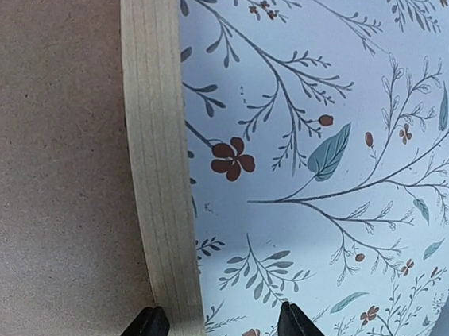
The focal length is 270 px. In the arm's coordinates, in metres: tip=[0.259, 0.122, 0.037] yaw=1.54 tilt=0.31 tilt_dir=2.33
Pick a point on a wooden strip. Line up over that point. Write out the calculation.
Wooden strip: at (150, 46)
Where the gripper would land: (205, 276)
Gap right in the picture ≈ -0.019 m
Gap up in the picture ≈ 0.098 m
Picture right, in the arm's axes = (cos(yaw), sin(yaw)) = (cos(1.54), sin(1.54)) = (0.031, 1.000)
Picture up, in the arm's axes = (-sin(yaw), cos(yaw)) = (-1.000, 0.031)
Move = gap right · picture right + gap up · picture up = -0.019 · (0.031, 1.000) + 0.098 · (-1.000, 0.031) = (-0.099, -0.016) m
Target = tip + move = (0.259, 0.122) + (-0.099, -0.016) = (0.160, 0.106) m
Length of the move = √((-0.099)² + (-0.016)²) = 0.100 m
Lined up before moving (within 0.02 m)? 0.100 ≥ 0.02, so no
